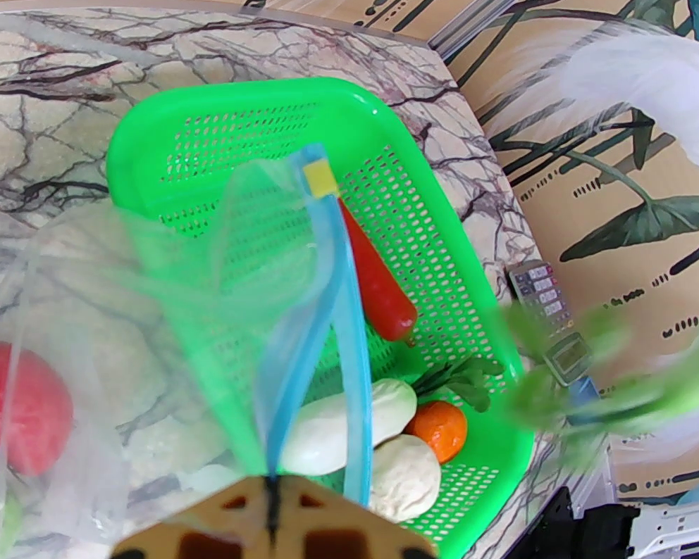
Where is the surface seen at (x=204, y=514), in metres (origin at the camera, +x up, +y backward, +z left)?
(-0.041, -0.072, 0.024)

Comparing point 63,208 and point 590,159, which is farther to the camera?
point 590,159

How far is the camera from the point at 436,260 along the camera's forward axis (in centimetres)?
41.0

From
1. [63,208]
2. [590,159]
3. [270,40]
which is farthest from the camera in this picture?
[590,159]

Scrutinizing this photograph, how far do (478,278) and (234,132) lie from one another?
0.231 meters

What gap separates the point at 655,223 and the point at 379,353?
523 millimetres

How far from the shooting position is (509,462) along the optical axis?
365 millimetres

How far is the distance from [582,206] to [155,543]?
78.1cm

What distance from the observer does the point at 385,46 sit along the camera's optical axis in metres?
0.640

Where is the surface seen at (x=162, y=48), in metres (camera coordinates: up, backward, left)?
(0.225, -0.388, 0.174)

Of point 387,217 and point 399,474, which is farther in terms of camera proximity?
point 387,217

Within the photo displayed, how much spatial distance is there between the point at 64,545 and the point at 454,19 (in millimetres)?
891

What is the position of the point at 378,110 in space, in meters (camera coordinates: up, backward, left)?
(0.144, -0.388, -0.028)

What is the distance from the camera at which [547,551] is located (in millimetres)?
460

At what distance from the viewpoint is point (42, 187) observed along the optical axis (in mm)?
281

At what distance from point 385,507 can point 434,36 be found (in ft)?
2.515

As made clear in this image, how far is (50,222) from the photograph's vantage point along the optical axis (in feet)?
0.912

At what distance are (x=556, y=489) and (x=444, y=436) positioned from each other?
0.332 meters

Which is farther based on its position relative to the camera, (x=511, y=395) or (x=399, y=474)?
(x=511, y=395)

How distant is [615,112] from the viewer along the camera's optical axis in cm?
61.4

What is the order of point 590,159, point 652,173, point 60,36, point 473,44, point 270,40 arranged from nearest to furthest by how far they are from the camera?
point 60,36, point 270,40, point 652,173, point 590,159, point 473,44

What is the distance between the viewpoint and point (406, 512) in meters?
0.315

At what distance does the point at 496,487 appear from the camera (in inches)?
13.51
